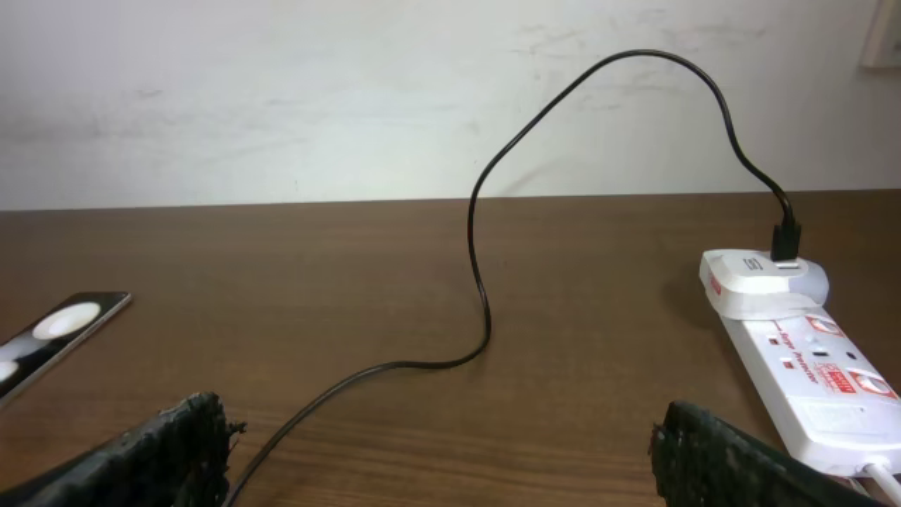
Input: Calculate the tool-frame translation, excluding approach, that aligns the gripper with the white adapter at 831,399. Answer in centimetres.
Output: 22.0 cm to the right, 11.3 cm down.
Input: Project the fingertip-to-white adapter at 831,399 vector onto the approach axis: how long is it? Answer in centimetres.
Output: About 13.1 cm.
